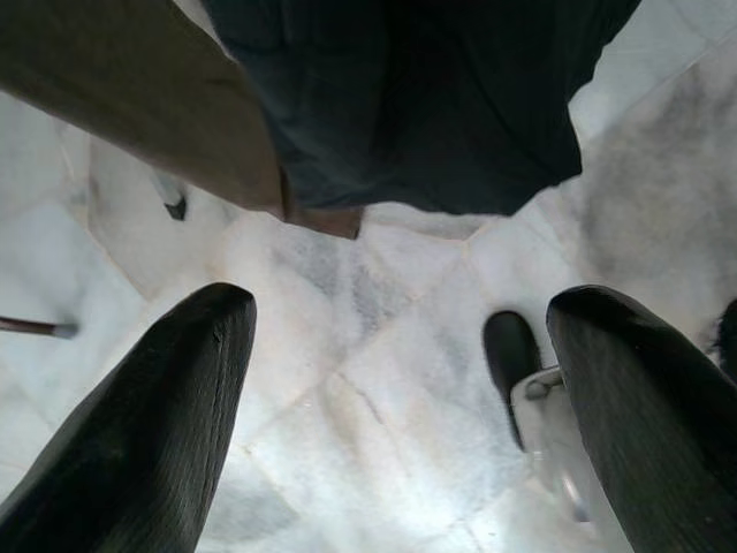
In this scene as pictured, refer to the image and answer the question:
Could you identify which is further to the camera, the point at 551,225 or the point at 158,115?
the point at 551,225

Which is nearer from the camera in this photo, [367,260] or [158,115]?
[158,115]

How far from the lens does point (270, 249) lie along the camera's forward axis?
682 mm

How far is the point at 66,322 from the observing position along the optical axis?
76.3 cm

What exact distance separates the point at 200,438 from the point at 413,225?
0.583 m

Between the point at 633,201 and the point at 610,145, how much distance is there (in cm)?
7.7

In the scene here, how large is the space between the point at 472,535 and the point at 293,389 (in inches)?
12.96

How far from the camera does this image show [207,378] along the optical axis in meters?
0.073

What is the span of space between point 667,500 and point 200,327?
0.074 m

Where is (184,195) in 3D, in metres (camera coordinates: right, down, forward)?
(-0.288, -0.126, 0.702)

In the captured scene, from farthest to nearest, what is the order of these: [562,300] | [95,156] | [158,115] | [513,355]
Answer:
[95,156] > [513,355] > [158,115] > [562,300]

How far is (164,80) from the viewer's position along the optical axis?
13.39 inches

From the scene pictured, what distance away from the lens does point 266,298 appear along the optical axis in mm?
688

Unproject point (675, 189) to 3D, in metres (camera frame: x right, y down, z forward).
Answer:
(0.383, -0.113, 0.581)

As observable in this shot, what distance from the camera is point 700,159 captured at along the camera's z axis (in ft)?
1.883

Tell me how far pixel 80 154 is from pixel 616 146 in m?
0.807

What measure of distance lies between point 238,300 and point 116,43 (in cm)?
29.0

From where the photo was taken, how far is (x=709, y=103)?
1.869 feet

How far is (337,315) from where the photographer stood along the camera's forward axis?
0.669 m

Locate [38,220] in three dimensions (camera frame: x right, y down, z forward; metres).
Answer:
(-0.563, -0.097, 0.770)

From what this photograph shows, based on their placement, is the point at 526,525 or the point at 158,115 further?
the point at 526,525

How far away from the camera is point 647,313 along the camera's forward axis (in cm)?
8.0

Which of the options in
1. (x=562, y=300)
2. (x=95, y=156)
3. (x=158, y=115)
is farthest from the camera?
(x=95, y=156)
